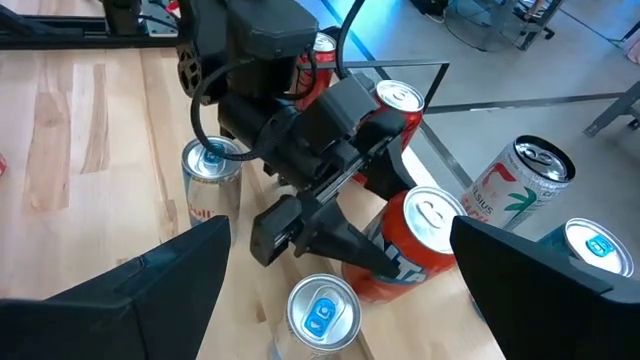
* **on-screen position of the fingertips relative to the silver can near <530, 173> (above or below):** below
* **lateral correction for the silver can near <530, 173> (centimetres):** right: 16.1
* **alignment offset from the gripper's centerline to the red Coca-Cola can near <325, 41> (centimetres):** right: 0.1, up: 7.5
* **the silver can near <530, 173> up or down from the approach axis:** down
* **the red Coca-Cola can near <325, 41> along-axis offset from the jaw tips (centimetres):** 42.9
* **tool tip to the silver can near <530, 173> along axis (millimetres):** 149
